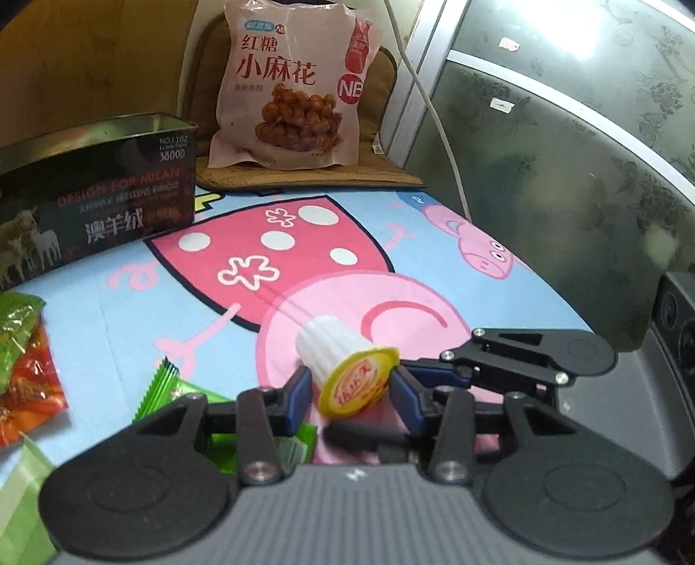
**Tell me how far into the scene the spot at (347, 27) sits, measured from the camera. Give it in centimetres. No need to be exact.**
30 centimetres

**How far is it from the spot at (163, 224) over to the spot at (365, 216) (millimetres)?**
203 millimetres

